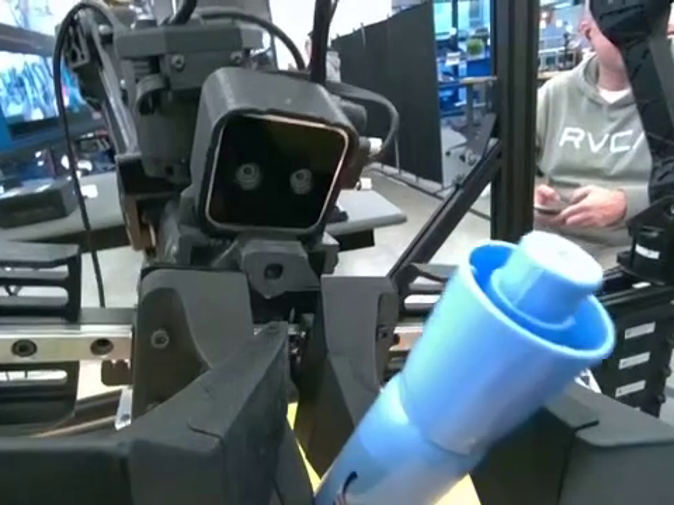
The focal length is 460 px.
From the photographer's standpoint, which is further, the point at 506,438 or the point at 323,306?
the point at 323,306

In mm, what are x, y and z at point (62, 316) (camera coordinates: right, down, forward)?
(-87, 20, 138)

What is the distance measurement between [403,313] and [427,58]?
3831 mm

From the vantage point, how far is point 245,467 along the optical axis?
0.066 m

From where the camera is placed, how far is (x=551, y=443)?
0.062 m

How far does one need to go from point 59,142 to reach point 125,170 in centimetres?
84.5

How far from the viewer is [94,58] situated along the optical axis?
1.226ft

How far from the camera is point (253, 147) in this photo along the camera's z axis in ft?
0.474

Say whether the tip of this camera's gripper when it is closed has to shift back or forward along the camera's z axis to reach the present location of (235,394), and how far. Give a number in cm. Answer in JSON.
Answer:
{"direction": "back", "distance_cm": 4.2}

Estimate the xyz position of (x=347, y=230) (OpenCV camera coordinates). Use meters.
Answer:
(0.017, -0.039, 0.821)

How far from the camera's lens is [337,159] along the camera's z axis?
15.8cm

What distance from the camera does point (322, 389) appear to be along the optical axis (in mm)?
137

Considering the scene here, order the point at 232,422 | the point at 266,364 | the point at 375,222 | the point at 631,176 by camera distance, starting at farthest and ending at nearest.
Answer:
the point at 631,176
the point at 375,222
the point at 266,364
the point at 232,422

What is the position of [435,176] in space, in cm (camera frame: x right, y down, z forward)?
(81.9, -63.8, 384.7)

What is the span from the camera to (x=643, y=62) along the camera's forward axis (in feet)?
1.743

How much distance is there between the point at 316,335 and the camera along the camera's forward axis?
14.7cm

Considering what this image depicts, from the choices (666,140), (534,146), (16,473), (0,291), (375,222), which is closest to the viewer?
(16,473)

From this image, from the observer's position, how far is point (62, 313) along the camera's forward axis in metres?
0.138

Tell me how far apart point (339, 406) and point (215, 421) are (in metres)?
0.070

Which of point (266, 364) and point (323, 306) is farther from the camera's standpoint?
point (323, 306)

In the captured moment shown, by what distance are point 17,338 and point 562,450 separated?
0.452ft

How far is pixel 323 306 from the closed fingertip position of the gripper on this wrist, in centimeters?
3.6

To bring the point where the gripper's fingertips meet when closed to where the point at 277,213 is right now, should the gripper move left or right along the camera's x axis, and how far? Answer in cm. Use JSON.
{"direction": "left", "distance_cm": 2.6}

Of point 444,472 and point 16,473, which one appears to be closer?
point 16,473

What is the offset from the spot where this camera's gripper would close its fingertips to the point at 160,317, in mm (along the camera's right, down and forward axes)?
(-54, -2, 16)

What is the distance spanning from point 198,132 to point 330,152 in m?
0.046

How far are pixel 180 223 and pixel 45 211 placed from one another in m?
0.743
